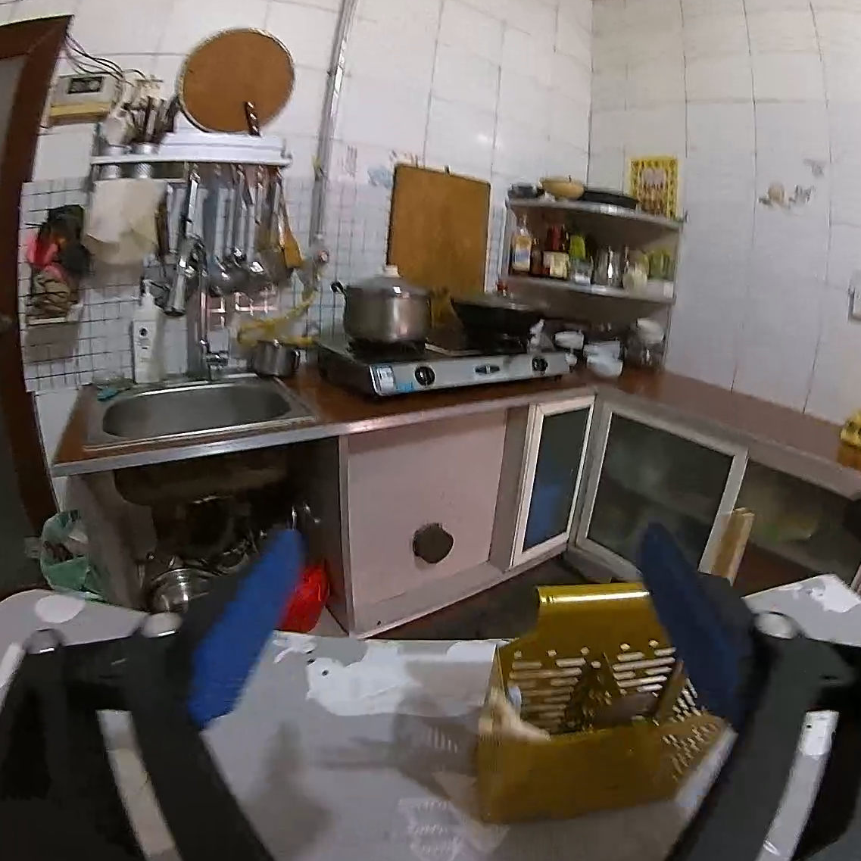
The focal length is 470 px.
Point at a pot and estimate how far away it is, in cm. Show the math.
Location: (384, 307)
Edges: (343, 322), (429, 296)
Span in pixels = √((429 − 343)² + (322 − 296)²) = 90 px
True span ≈ 24.0 cm
Depth = focal length × true span ÷ span in pixels = 470 × 24.0 ÷ 90 = 125.3 cm
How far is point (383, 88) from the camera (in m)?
1.325
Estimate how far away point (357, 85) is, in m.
1.265
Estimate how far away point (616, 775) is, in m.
0.211
